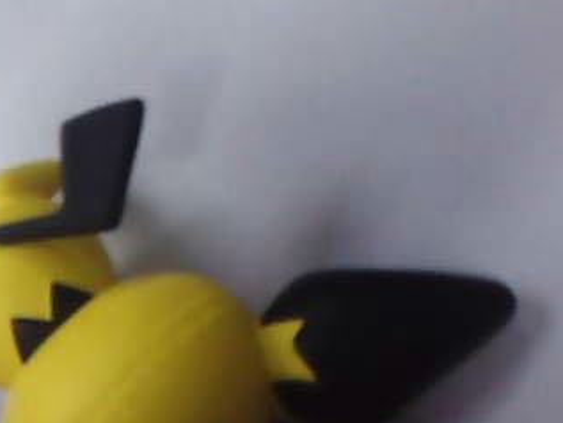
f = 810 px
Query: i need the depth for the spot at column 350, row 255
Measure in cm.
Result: About 11.6cm.
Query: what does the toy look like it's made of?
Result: smooth plastic or vinyl
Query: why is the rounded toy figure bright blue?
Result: it's not blue, it's yellow
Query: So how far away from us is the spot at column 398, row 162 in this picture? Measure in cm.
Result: About 11.7cm.
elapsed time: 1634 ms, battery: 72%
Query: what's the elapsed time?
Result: 1634 ms
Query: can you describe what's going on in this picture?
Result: a yellow and black toy figure, which looks like a pichu, is cut off by the left and bottom edges of the frame. one big black ear with a zigzag edge sticks out to the right, and a black angular tail is at the upper left. the background is a plain pale grayish surface, and the image is a bit blurry.
